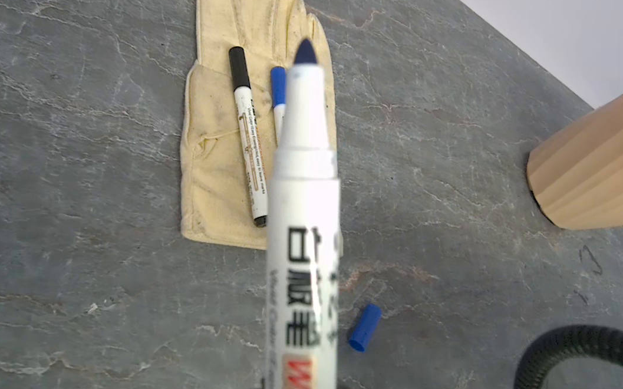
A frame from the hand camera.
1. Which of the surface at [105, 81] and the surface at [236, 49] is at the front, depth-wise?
the surface at [105, 81]
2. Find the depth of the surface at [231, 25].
0.332 m
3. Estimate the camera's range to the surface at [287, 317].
0.067 m
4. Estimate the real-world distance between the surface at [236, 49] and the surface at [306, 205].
0.278 m
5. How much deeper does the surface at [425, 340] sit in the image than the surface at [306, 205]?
0.286 m
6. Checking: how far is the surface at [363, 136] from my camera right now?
0.390 m
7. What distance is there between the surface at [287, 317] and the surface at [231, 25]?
0.313 m
